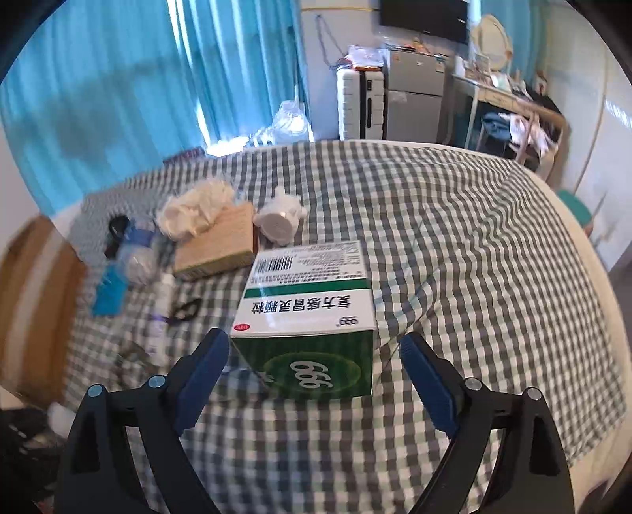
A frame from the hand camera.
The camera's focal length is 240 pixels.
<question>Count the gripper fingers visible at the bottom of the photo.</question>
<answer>There are two gripper fingers.</answer>
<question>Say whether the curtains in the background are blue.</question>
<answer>Yes, they are blue.</answer>
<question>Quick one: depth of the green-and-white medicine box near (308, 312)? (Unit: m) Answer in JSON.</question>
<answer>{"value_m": 0.122}</answer>
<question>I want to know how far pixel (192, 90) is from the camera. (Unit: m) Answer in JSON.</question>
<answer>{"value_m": 1.401}</answer>
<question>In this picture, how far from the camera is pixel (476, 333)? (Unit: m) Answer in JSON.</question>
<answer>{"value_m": 0.201}</answer>
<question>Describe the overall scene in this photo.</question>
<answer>A two-fingered gripper reaches over a bed or similar surface covered with a checkered cloth, with a green-and-white box between its fingers and several small items to the left. Behind it are bright blue curtains, a white suitcase, a small grey fridge-like cabinet and a vanity table with an oval mirror.</answer>
